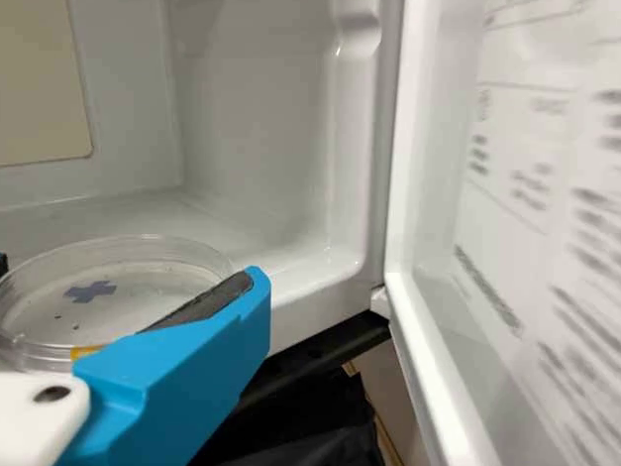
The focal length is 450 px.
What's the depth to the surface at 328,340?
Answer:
Approx. 28.9 cm
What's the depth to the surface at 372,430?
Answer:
Approx. 26.6 cm
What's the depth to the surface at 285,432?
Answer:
Approx. 26.4 cm
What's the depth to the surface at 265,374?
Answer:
Approx. 26.8 cm
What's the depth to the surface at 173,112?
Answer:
Approx. 42.0 cm
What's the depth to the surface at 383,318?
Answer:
Approx. 30.5 cm
